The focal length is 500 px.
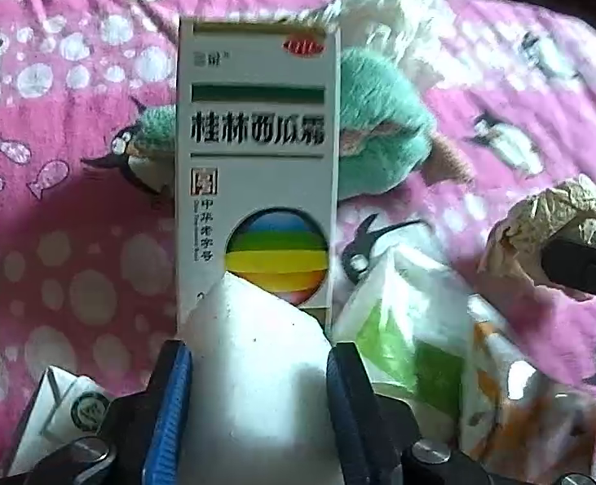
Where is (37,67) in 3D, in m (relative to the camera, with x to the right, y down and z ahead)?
(-0.131, -0.090, 0.220)

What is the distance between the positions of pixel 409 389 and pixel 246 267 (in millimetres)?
69

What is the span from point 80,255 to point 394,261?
122 mm

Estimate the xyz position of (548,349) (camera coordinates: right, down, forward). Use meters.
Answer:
(0.117, 0.049, 0.211)

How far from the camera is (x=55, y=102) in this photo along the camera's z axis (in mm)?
213

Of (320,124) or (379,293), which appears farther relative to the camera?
(379,293)

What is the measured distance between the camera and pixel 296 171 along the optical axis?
6.10 inches

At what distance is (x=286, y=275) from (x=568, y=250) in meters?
0.12

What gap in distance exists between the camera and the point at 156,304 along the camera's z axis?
18.3cm

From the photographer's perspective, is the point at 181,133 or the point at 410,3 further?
the point at 410,3

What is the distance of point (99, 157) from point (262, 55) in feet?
0.33

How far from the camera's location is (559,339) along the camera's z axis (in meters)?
0.21

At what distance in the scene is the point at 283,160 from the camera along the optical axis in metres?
0.15

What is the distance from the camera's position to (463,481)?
0.227 feet

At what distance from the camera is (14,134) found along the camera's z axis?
0.20 metres

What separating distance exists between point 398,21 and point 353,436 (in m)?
0.22

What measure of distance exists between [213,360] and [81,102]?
0.17 metres

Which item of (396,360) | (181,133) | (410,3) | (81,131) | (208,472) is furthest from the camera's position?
(410,3)

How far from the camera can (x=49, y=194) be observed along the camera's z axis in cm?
19.3

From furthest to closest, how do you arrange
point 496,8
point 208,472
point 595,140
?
point 496,8 → point 595,140 → point 208,472

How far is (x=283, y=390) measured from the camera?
108 mm

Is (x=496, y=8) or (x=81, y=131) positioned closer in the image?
(x=81, y=131)

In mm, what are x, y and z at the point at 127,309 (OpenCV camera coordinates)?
(-63, 25, 180)
